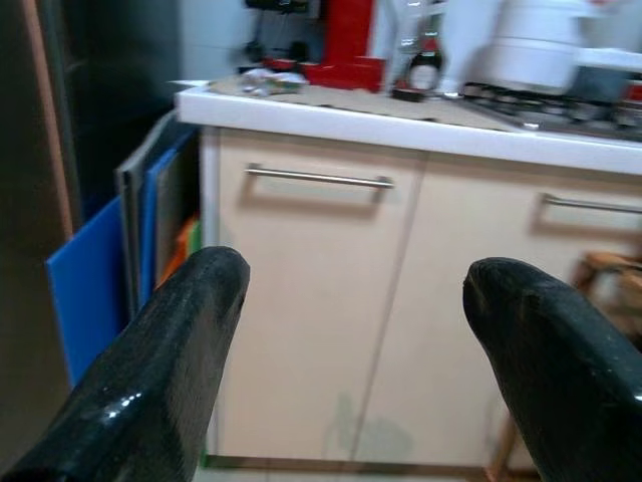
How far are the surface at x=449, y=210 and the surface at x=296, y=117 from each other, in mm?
259
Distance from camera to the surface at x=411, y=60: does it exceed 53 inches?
no
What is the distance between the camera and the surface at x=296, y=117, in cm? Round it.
52
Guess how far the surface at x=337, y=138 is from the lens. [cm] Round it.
53
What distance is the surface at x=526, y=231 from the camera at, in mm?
613
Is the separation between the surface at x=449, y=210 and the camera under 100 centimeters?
yes
